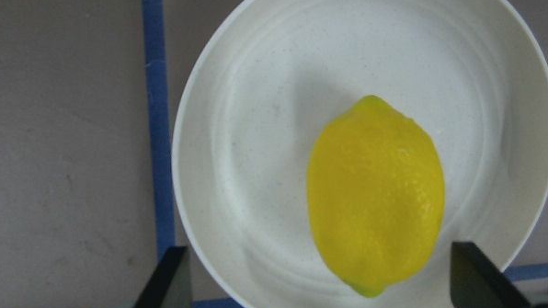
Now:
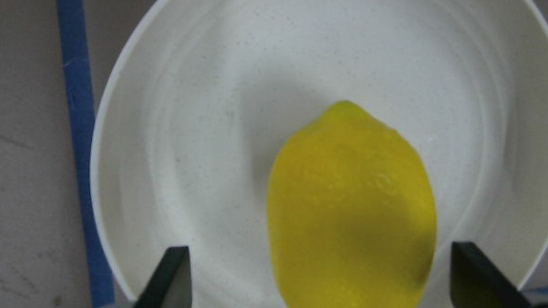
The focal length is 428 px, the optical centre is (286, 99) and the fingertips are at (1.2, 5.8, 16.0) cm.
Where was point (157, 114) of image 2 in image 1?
[219, 106]
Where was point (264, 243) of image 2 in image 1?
[300, 215]
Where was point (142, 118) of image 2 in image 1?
[208, 109]
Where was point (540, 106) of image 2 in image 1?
[530, 104]
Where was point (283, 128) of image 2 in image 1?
[319, 119]
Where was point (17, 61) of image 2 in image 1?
[109, 62]
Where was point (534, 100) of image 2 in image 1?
[525, 100]
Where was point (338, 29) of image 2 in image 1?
[365, 39]
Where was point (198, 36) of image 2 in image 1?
[253, 44]
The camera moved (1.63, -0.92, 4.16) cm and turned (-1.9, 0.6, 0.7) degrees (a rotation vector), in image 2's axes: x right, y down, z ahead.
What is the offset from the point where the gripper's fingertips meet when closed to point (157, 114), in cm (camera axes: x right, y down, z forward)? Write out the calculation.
Same point in image 1: (219, 106)
Lens distortion: small
Corrected for the turn = (219, 106) rotated by (1.9, -0.6, -0.7) degrees = (214, 93)
Shift in x = 214 - 157 = 57 px
Pixels from centre = 214 - 286 = -72 px
Depth = (focal length * move right - pixels from centre * move ahead) / shift = (428 * 1.63 - (-72) * 4.16) / 57 = (697.64 - (-299.52)) / 57 = 997.16 / 57 = 17.5 cm
Right of the camera = (x - centre x) * depth / focal length = (157 - 286) * 17.5 / 428 = -5.3 cm
Down from the camera = (y - centre y) * depth / focal length = (114 - 99) * 17.5 / 428 = 0.6 cm
From the fingertips = (right, down, depth) - fingertips = (-5.3, 0.6, 17.5) - (1.2, 5.8, 16.0) = (-6.5, -5.2, 1.5) cm
Between the fingers? no
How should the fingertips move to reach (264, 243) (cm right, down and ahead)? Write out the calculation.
Same point in image 1: (300, 215)
Lens distortion: small
Corrected for the turn = (300, 215) rotated by (1.9, -0.6, -0.7) degrees = (297, 200)
Shift in y = 200 - 243 = -43 px
Pixels from centre = 200 - 99 = 101 px
Depth = (focal length * move down - pixels from centre * move ahead) / shift = (428 * (-0.92) - 101 * 4.16) / (-43) = (-393.76 - 420.16) / (-43) = -813.92 / (-43) = 18.9 cm
Right of the camera = (x - centre x) * depth / focal length = (264 - 286) * 18.9 / 428 = -1.0 cm
Down from the camera = (y - centre y) * depth / focal length = (243 - 99) * 18.9 / 428 = 6.4 cm
From the fingertips = (right, down, depth) - fingertips = (-1.0, 6.4, 18.9) - (1.2, 5.8, 16.0) = (-2.2, 0.6, 2.9) cm
Between the fingers? no
